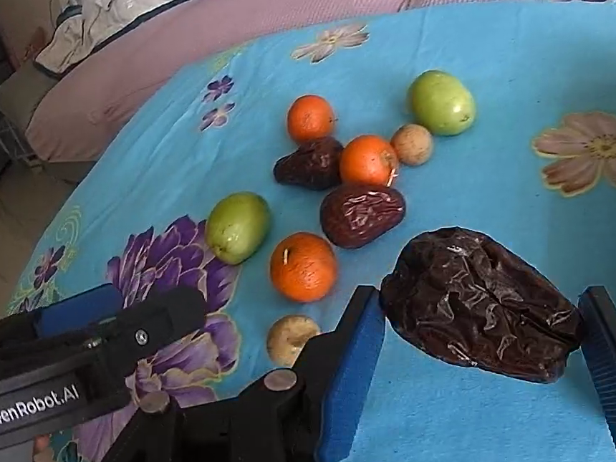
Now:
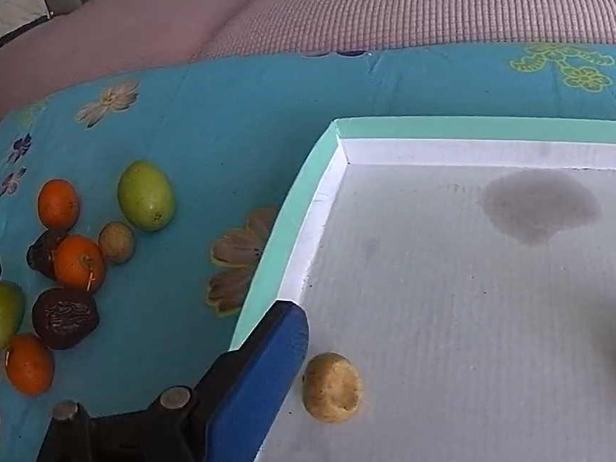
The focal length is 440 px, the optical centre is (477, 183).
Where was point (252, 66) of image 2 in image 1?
[500, 7]
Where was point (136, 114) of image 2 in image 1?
[377, 48]
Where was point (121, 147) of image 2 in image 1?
[372, 73]
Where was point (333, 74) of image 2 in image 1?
[590, 14]
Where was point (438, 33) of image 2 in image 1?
out of view
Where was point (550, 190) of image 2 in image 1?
out of view
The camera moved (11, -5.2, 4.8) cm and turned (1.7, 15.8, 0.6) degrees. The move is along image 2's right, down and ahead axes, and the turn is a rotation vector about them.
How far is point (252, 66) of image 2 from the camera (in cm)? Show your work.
Same point in image 1: (500, 7)
Lens distortion: too large to triangulate
Estimated depth ~ 34.1 cm
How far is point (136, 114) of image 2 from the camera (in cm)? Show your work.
Same point in image 1: (377, 48)
Lens distortion: too large to triangulate
Estimated depth ~ 30.5 cm
